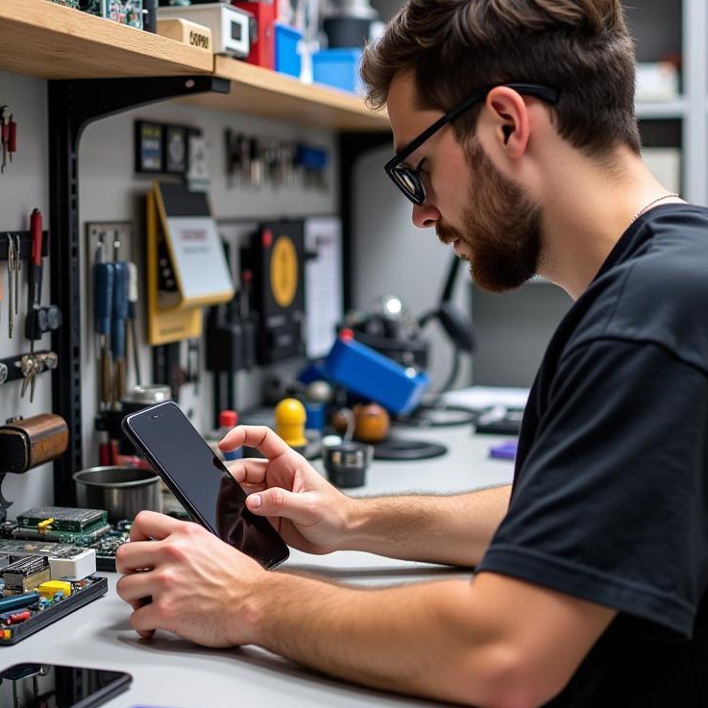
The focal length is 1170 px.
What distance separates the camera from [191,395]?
2300mm

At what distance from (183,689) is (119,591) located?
0.16 meters

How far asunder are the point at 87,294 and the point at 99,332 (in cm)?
6

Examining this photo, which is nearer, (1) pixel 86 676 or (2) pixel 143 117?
(1) pixel 86 676

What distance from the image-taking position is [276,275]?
2.65 m

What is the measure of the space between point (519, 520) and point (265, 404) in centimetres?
173

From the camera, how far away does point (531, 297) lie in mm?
3564

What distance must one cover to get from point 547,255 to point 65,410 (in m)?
0.84

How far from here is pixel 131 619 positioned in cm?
125

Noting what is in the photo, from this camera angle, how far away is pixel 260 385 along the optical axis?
8.76 ft

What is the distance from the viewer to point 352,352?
248cm

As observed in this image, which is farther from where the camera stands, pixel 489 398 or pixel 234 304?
pixel 489 398

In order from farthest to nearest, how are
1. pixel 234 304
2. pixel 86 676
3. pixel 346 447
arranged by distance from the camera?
pixel 234 304 > pixel 346 447 > pixel 86 676

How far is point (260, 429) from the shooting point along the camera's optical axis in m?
1.53

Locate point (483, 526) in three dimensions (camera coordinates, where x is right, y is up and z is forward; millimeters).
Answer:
(164, -219, 1487)

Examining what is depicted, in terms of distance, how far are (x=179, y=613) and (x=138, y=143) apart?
1.07 m

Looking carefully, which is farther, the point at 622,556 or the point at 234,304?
the point at 234,304

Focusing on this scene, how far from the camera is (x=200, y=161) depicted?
2277 millimetres

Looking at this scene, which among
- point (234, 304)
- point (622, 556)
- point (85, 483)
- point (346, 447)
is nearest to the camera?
point (622, 556)

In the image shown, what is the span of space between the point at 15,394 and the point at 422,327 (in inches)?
57.6

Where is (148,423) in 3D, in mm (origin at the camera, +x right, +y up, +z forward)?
(-244, -82, 1400)

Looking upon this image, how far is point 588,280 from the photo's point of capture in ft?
4.18

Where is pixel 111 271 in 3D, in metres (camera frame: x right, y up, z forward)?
(-0.39, 0.13, 1.88)
